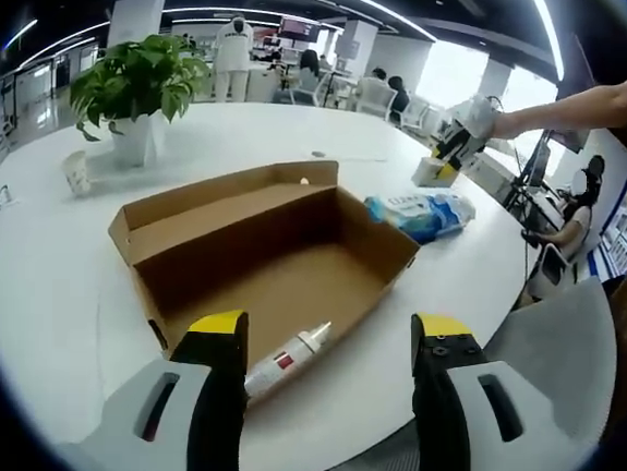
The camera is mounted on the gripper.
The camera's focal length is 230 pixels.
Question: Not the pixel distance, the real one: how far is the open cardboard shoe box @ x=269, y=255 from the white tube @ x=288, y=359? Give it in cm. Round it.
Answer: A straight line from the open cardboard shoe box @ x=269, y=255 to the white tube @ x=288, y=359 would be 16cm long.

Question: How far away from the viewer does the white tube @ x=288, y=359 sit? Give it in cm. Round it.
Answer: Relative to the camera, the white tube @ x=288, y=359 sits at a depth of 20cm.

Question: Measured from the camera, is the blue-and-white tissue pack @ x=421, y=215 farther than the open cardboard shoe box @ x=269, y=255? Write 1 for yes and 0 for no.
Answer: 1

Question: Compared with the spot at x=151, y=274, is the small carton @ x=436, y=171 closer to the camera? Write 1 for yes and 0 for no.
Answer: 0

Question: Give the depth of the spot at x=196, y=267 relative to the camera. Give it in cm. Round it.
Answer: The camera sees the spot at x=196, y=267 at a depth of 23cm.

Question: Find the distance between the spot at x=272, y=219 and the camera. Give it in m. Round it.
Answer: Relative to the camera, the spot at x=272, y=219 sits at a depth of 0.28m.

